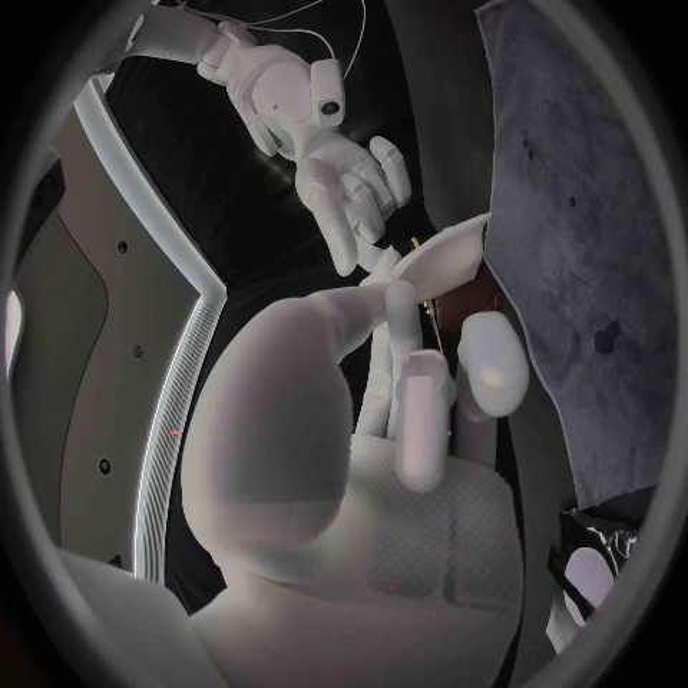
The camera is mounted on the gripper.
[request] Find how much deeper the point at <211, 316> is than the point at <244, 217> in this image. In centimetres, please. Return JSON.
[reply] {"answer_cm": 25.8}
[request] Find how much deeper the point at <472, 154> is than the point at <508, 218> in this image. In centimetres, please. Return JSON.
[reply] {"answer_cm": 3.4}
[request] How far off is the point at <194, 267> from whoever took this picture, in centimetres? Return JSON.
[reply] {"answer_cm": 122.0}
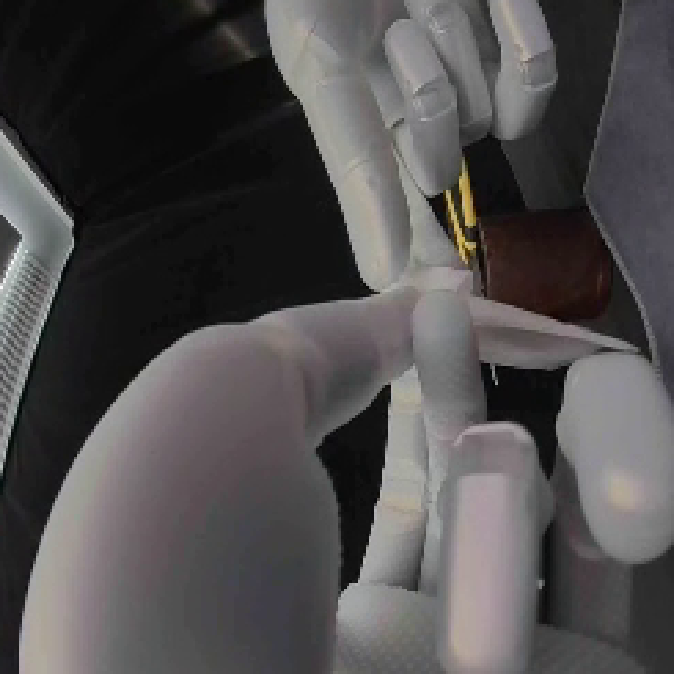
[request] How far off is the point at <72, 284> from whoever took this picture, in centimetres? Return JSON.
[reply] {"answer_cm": 127.4}
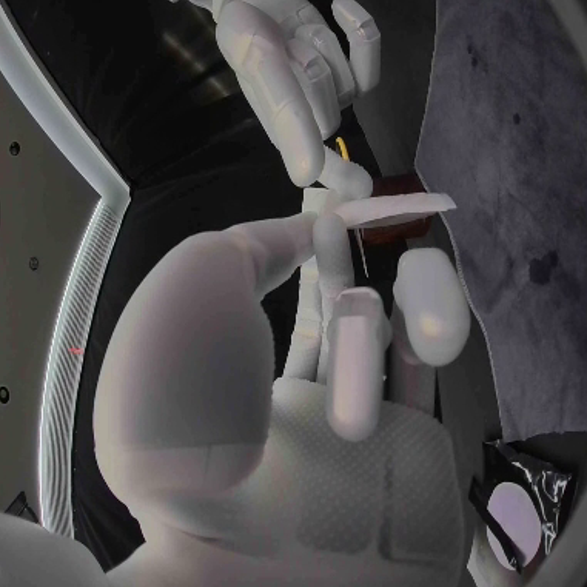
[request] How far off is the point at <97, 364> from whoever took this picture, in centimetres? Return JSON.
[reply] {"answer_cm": 86.3}
